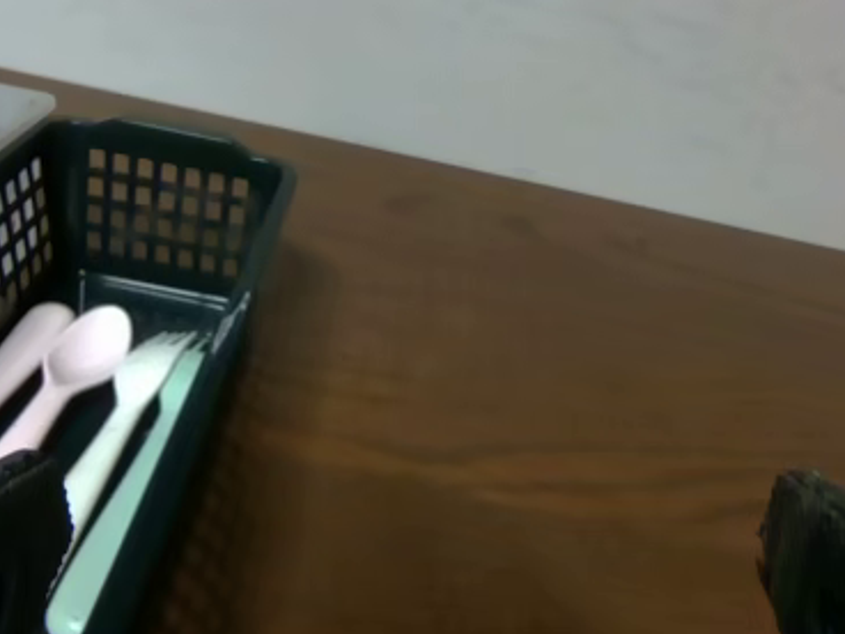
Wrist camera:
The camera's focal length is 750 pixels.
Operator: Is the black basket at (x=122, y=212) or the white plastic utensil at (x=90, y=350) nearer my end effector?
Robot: white plastic utensil
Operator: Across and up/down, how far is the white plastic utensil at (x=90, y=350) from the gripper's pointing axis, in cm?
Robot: left: 13.8 and down: 10.2
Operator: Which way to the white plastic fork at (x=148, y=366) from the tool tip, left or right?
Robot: left
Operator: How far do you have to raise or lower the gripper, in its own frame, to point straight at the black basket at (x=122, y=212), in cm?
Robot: down: 6.8
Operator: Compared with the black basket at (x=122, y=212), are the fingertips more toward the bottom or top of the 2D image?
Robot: bottom
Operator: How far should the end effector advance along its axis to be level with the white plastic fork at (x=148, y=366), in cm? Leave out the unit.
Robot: 19.5
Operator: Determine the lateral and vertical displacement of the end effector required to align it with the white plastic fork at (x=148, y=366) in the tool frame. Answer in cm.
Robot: left: 11.2 and down: 10.7
